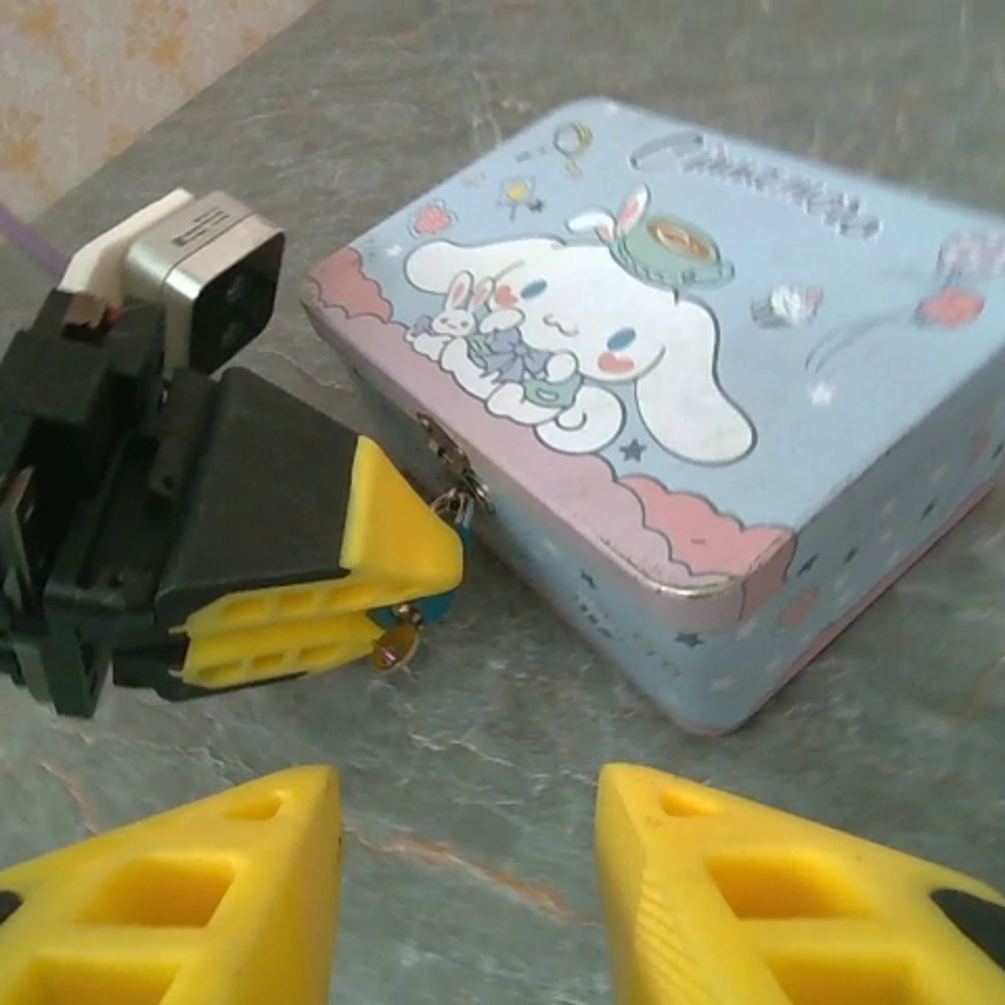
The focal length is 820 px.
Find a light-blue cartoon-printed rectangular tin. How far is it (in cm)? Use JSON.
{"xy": [725, 367], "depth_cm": 19.1}
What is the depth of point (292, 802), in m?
0.080
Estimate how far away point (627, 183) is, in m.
0.245
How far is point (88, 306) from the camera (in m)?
0.169
